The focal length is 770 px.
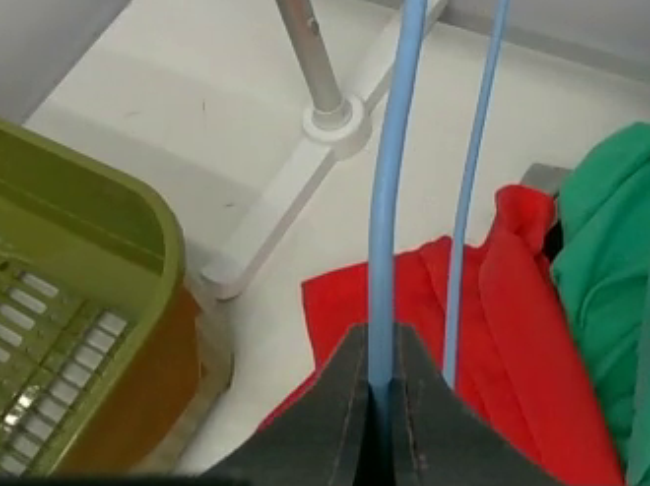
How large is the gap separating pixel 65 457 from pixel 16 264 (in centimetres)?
31.1

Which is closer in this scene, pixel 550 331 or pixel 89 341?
pixel 550 331

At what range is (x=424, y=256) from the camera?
1.945ft

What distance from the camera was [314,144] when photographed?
0.663 meters

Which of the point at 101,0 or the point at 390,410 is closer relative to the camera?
the point at 390,410

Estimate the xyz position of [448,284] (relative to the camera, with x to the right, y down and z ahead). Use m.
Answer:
(0.091, 0.030, 0.559)

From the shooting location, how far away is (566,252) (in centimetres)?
49.2

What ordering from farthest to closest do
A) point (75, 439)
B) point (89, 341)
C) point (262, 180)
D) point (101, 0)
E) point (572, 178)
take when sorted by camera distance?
point (101, 0) → point (262, 180) → point (89, 341) → point (572, 178) → point (75, 439)

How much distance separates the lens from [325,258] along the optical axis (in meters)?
0.629

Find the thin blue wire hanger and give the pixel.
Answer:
[404, 67]

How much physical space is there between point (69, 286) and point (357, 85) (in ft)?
0.984

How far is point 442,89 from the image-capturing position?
0.685 meters

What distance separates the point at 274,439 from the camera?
90mm

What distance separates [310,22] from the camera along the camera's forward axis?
55.9 cm

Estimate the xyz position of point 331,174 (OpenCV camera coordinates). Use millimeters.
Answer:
(7, -59, 668)

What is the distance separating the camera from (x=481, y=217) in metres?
0.612

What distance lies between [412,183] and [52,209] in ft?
0.981

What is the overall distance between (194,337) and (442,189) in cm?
24.7
